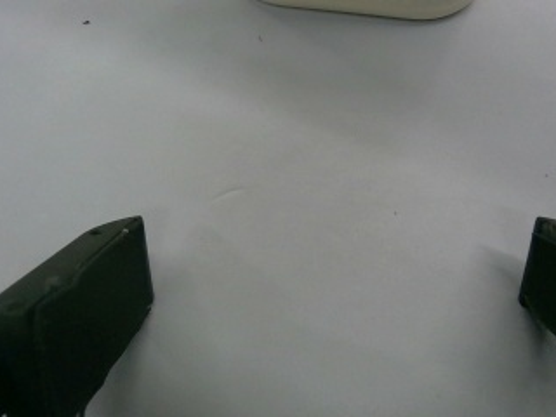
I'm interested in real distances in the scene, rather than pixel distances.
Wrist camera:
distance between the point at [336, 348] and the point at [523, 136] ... 9 cm
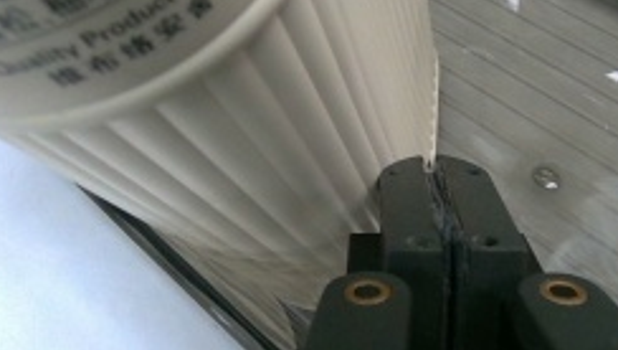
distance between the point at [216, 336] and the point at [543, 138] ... 11 cm
